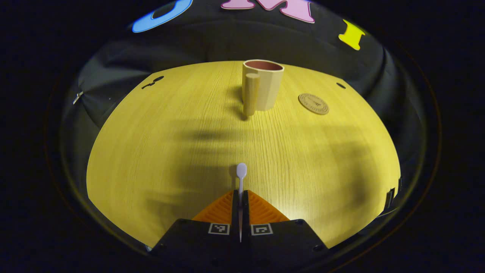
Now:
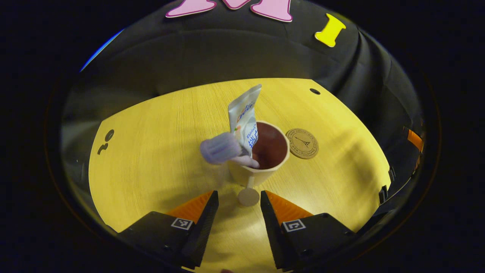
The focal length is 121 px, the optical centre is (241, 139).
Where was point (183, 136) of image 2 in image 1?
[220, 81]
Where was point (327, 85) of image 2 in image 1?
[357, 87]
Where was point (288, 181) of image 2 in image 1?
[291, 120]
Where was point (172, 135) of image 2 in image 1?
[212, 80]
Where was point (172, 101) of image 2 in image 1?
[219, 66]
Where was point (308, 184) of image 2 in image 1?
[310, 130]
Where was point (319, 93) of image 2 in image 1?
[344, 87]
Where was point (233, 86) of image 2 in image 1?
hidden
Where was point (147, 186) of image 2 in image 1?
[177, 102]
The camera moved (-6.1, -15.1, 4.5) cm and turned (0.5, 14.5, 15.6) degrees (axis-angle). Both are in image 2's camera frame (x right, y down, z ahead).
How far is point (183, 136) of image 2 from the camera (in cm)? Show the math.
Same point in image 1: (220, 81)
Lens distortion: too large to triangulate
Depth ≈ 24.5 cm
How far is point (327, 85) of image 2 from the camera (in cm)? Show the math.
Same point in image 1: (357, 87)
Lens distortion: too large to triangulate
Depth ≈ 58.7 cm
